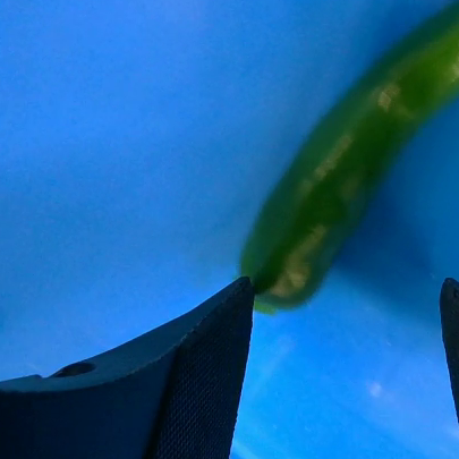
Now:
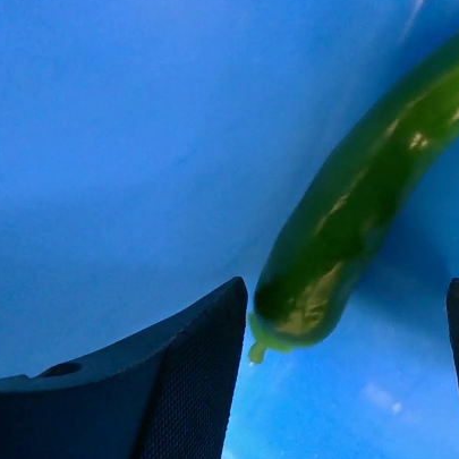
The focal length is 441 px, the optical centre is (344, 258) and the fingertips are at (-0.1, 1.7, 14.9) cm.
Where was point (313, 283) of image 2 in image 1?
[296, 247]
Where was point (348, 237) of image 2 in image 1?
[333, 201]
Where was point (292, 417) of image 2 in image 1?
[285, 392]
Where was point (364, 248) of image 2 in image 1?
[347, 215]
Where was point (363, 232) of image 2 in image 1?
[346, 199]
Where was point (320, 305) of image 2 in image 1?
[303, 269]
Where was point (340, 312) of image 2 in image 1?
[323, 276]
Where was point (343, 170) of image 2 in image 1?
[328, 139]
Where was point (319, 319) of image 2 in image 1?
[302, 282]
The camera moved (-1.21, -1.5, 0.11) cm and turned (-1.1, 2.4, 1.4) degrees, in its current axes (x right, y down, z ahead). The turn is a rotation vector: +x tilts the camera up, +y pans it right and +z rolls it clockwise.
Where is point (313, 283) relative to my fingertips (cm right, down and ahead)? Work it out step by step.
Same point in image 1: (296, 247)
Lens distortion: small
Corrected for the turn = (296, 247) rotated by (1.1, -2.4, -1.4) degrees = (277, 240)
Shift in y = 240 - 283 = -43 px
Pixels from centre = 240 - 258 = -18 px
Depth = (focal length * move down - pixels from centre * move ahead) / shift = (441 * (-1.5) - (-18) * 0.11) / (-43) = (-661.5 - (-1.98)) / (-43) = -659.52 / (-43) = 15.3 cm
Right of the camera = (x - centre x) * depth / focal length = (313 - 344) * 15.3 / 441 = -1.1 cm
Down from the camera = (y - centre y) * depth / focal length = (283 - 258) * 15.3 / 441 = 0.9 cm
From the fingertips = (right, down, depth) - fingertips = (-1.1, 0.9, 15.3) - (-0.1, 1.7, 14.9) = (-1.0, -0.8, 0.4) cm
Between the fingers? maybe
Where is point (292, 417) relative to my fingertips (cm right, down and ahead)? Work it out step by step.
Same point in image 1: (285, 392)
Lens distortion: small
Corrected for the turn = (285, 392) rotated by (1.1, -2.4, -1.4) degrees = (270, 385)
Shift in y = 385 - 417 = -32 px
Pixels from centre = 385 - 258 = 127 px
Depth = (focal length * move down - pixels from centre * move ahead) / shift = (441 * (-1.5) - 127 * 0.11) / (-32) = (-661.5 - 13.97) / (-32) = -675.47 / (-32) = 21.1 cm
Right of the camera = (x - centre x) * depth / focal length = (292 - 344) * 21.1 / 441 = -2.5 cm
Down from the camera = (y - centre y) * depth / focal length = (417 - 258) * 21.1 / 441 = 7.6 cm
From the fingertips = (right, down, depth) - fingertips = (-2.5, 7.6, 21.1) - (-0.1, 1.7, 14.9) = (-2.4, 5.9, 6.2) cm
Between the fingers? no
